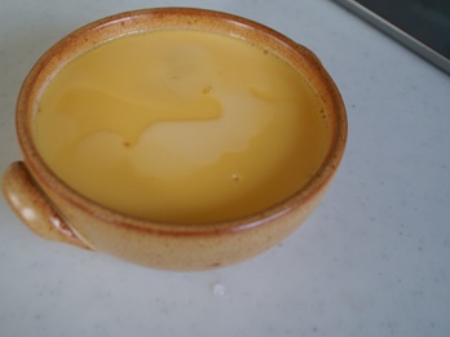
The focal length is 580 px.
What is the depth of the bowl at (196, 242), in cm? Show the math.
Endpoints: (16, 133), (348, 133)
Real span ≈ 15.6 cm
Span in the image = 348 - 16 = 332 px
Distance = focal length · real span / span in the image = 580 · 15.6 / 332 = 27.3 cm
